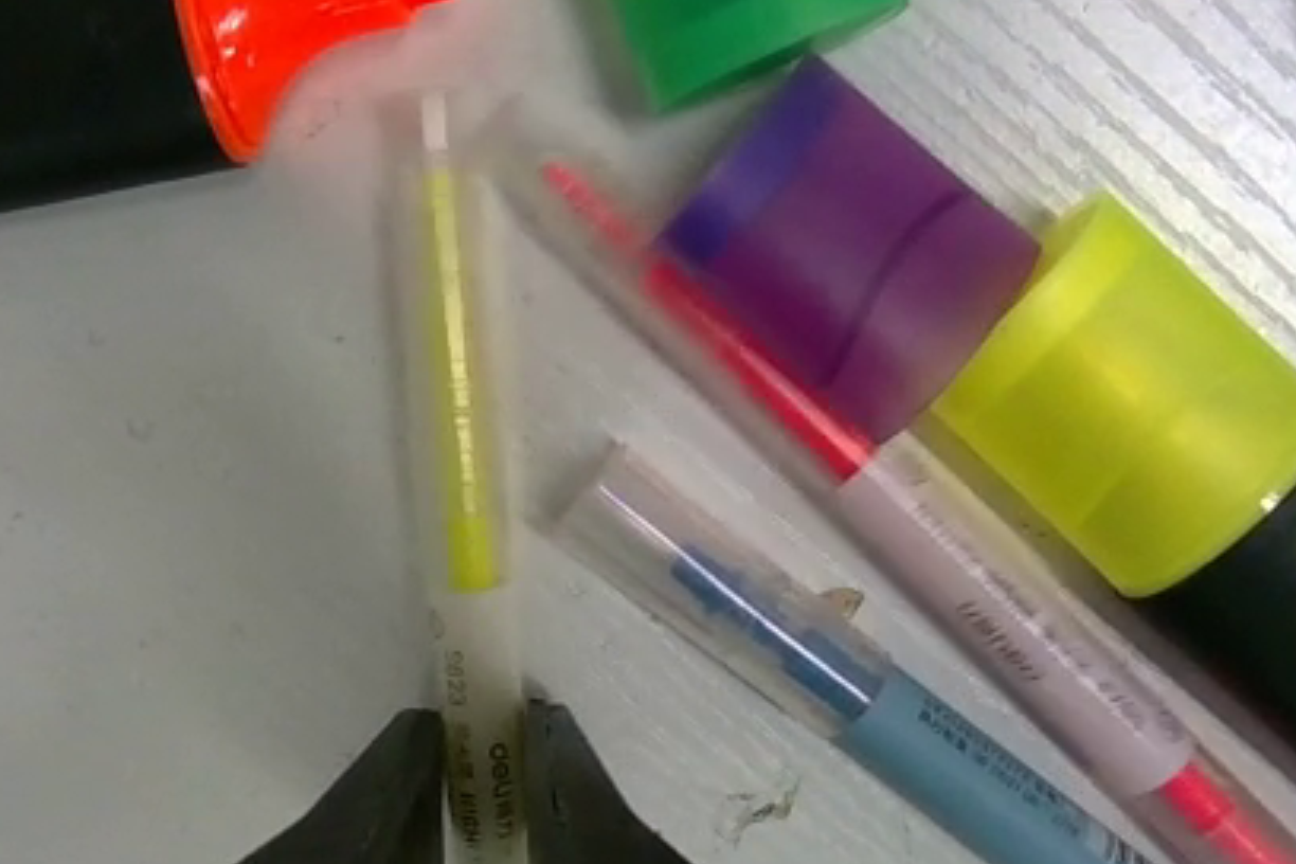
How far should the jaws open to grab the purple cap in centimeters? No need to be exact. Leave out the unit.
3
